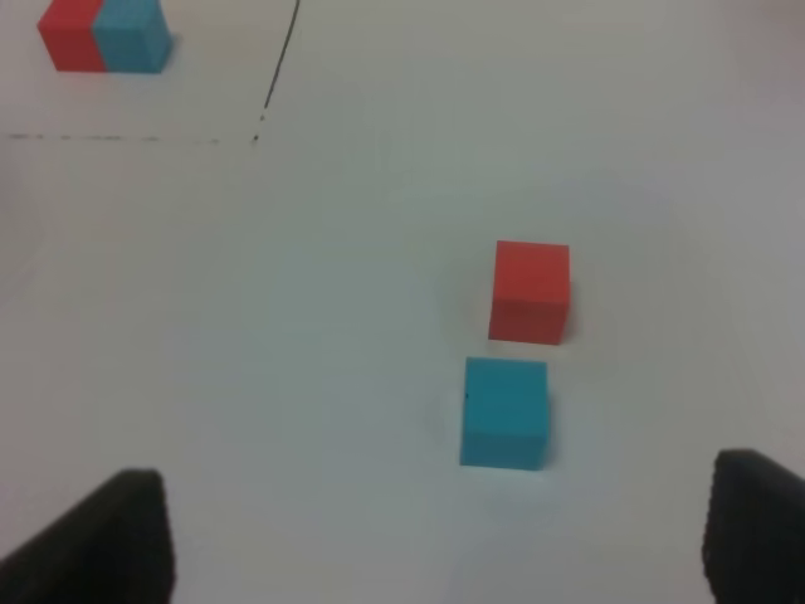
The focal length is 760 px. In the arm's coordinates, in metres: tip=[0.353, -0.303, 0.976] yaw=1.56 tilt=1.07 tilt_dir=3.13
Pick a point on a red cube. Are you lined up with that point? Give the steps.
Red cube: pixel (530, 290)
Spot straight below the gripper: below the image
Error right in the image: about 0.062 m
Error up in the image: about 0.197 m
Image right, in the arm's axes = (cos(yaw), sin(yaw)) = (cos(1.56), sin(1.56)) = (0.011, 1.000)
Image up, in the arm's axes = (-sin(yaw), cos(yaw)) = (-1.000, 0.011)
Move = error right * image right + error up * image up = 0.062 * (0.011, 1.000) + 0.197 * (-1.000, 0.011) = (-0.196, 0.064) m
New position = tip + move = (0.353, -0.303) + (-0.196, 0.064) = (0.157, -0.239) m
Length of the move = sqrt((-0.196)^2 + 0.064^2) = 0.206 m
Lined up (within 0.02 m)? 0.206 >= 0.02, so no
